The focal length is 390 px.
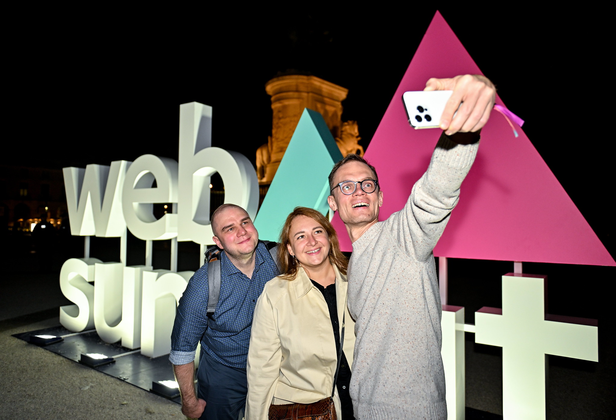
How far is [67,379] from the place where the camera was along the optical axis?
4574mm

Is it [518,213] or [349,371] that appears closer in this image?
[349,371]

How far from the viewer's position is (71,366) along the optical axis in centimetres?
495

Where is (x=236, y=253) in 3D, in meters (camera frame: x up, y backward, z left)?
(-0.31, -2.72, 0.50)

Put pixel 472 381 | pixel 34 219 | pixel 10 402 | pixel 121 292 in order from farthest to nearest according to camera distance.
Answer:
pixel 34 219 > pixel 121 292 > pixel 472 381 > pixel 10 402

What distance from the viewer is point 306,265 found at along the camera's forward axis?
228 centimetres

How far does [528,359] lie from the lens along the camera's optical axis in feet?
9.50

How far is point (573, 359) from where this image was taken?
5.75 meters

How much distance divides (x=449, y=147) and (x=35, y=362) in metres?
5.97

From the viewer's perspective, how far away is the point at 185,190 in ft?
15.7

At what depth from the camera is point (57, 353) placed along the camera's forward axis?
211 inches

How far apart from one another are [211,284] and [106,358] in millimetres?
3325

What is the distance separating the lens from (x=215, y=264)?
2781mm

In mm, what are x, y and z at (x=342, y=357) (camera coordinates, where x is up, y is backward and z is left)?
(-788, -2088, -186)

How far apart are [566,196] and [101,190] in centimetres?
599

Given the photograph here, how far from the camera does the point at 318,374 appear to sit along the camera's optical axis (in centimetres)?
205

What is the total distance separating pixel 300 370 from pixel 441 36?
2.97 metres

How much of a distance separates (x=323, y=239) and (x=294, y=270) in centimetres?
25

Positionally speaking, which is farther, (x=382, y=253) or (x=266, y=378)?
(x=266, y=378)

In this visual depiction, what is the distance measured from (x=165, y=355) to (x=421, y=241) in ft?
16.0

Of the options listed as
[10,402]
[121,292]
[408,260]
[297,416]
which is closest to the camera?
[408,260]

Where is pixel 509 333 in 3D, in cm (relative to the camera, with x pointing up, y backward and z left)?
(-94, -299, -155)

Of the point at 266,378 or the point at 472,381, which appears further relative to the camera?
the point at 472,381
